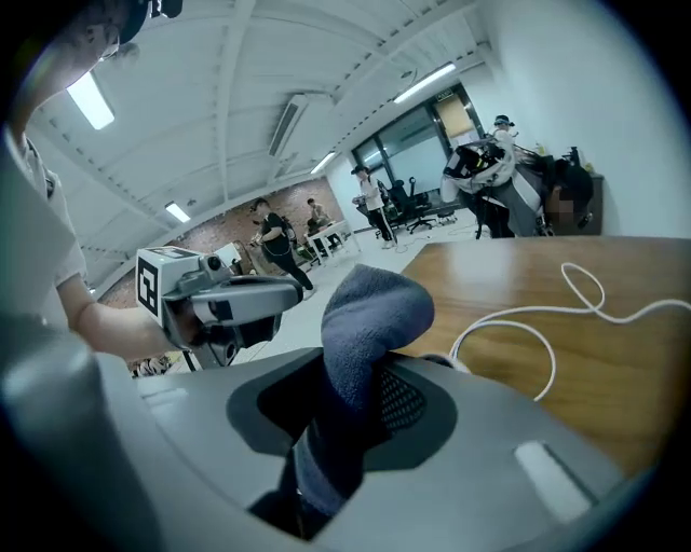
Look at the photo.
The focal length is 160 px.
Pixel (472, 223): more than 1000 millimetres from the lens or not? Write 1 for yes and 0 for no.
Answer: 1
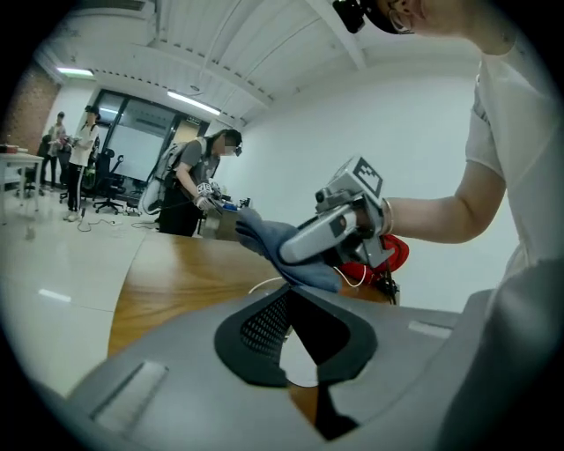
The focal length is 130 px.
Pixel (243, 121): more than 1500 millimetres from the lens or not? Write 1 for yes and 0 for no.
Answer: 1
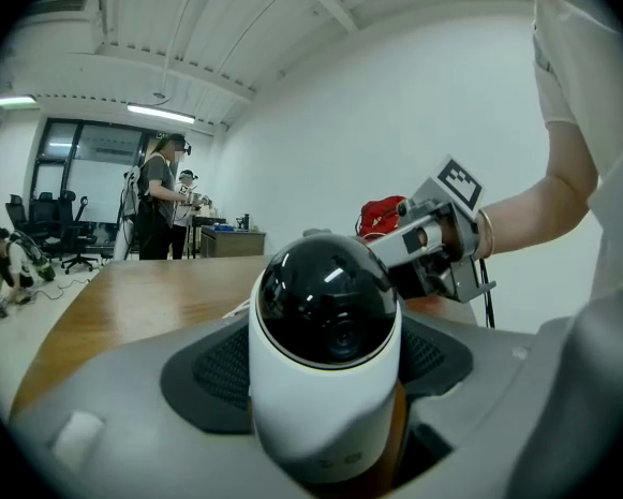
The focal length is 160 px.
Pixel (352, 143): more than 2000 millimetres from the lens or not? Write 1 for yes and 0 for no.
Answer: 0
